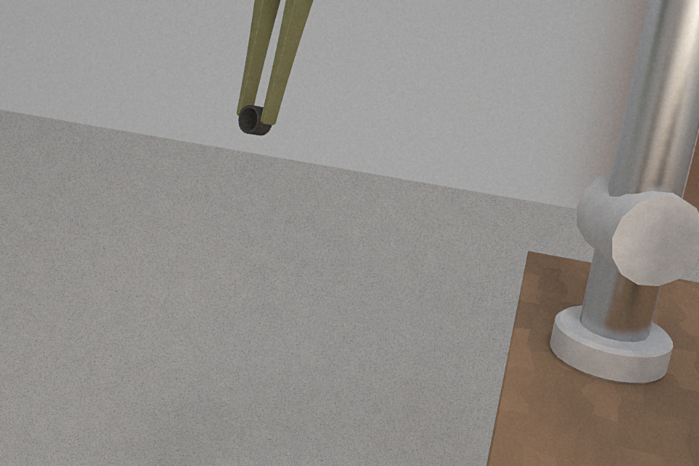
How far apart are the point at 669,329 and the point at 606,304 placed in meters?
0.184

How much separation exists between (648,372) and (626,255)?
0.122 meters

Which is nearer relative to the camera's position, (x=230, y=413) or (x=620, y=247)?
(x=620, y=247)

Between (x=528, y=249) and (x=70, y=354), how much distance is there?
2263 millimetres

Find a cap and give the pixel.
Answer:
[253,121]

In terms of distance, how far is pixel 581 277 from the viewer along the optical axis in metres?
1.072

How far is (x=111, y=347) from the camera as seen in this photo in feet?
8.329

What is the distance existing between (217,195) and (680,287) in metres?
3.344

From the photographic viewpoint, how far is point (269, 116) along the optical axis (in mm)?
722

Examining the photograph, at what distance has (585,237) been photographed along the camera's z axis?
32.98 inches

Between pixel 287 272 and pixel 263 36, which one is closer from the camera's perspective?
pixel 263 36

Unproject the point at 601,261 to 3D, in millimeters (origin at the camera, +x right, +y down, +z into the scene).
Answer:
(243, 28, 798)

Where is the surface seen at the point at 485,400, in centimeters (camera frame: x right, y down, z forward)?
(40.8, 50.5, 248.1)

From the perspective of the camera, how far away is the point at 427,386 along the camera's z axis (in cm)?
252.8

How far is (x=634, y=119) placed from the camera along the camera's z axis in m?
0.752

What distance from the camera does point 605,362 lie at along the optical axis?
785mm

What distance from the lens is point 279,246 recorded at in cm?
359.0

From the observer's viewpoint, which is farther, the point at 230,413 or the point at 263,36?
the point at 230,413
